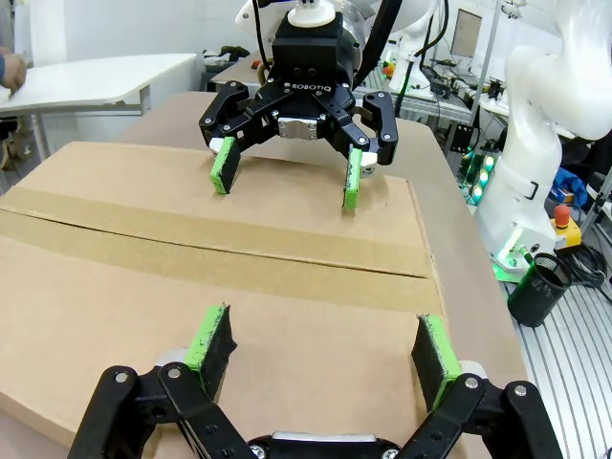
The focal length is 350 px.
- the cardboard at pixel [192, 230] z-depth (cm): 21
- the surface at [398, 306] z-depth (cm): 18
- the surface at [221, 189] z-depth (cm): 24
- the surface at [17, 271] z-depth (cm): 16
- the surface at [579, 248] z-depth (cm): 64
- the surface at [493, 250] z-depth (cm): 58
